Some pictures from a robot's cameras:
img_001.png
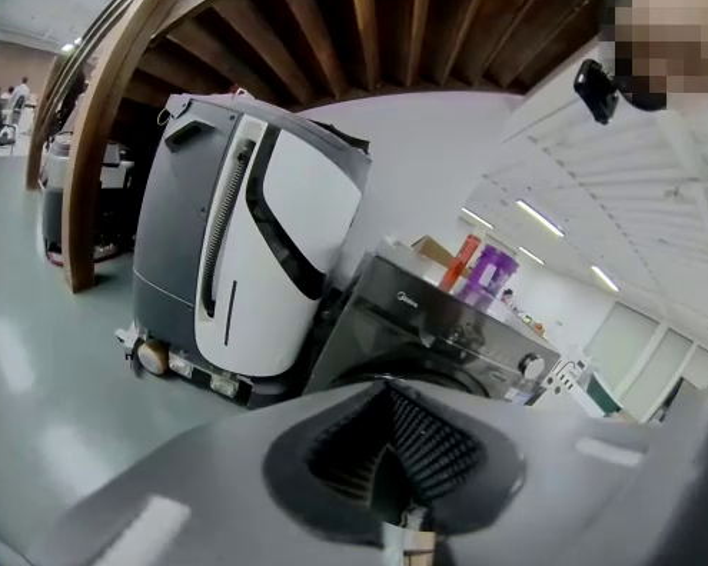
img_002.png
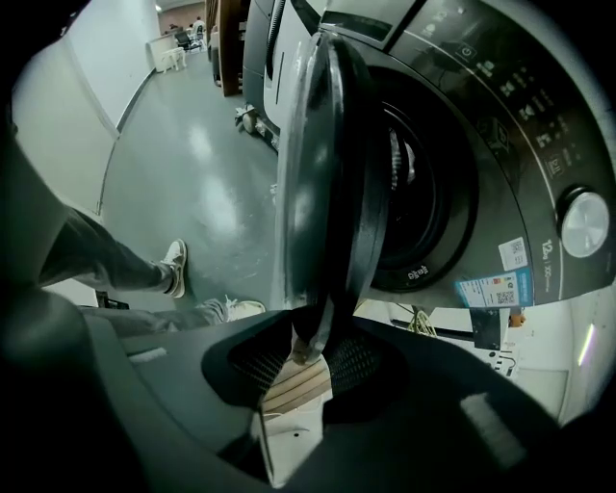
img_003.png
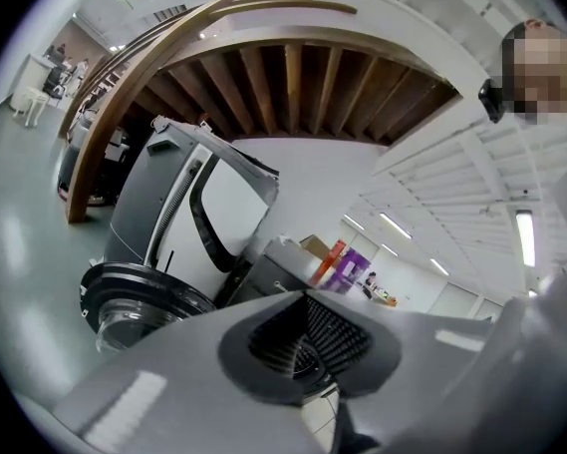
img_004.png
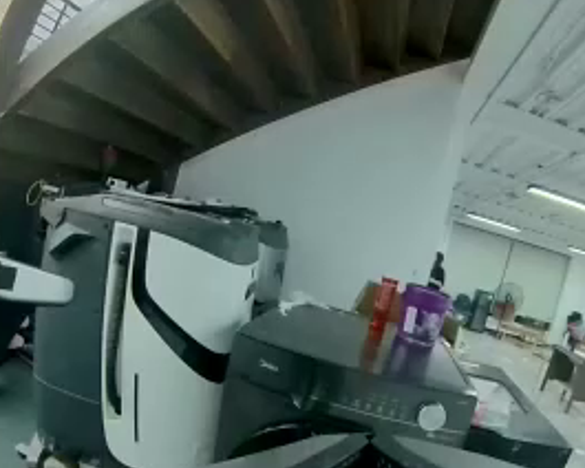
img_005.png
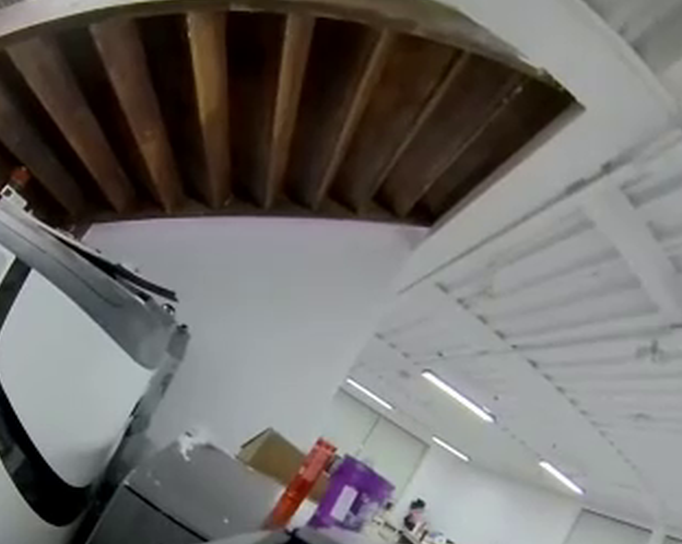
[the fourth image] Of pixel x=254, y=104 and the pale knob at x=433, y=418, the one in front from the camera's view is the pale knob at x=433, y=418.
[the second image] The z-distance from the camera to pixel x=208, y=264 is 61.2 cm.
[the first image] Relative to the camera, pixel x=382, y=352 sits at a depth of 47.0 cm.
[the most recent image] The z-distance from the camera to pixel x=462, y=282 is 264.2 cm.
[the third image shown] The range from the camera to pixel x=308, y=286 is 42.3 cm.
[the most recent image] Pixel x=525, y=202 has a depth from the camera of 151.8 cm.
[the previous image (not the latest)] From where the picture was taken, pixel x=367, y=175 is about 209.2 cm away.
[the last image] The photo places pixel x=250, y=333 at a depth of 175.4 cm.
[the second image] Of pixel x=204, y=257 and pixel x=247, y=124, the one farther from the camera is pixel x=247, y=124.
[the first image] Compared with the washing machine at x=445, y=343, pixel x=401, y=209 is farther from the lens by 128.4 cm.
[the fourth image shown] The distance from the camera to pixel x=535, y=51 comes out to 136.6 cm.
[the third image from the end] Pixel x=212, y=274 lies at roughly 63.9 cm from the camera.
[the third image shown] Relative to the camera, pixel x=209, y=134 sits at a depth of 54.2 cm.
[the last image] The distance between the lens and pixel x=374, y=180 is 176.7 cm.
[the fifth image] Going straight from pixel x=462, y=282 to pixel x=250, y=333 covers 172.8 cm.
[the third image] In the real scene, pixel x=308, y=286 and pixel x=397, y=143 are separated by 197.7 cm, point to point.
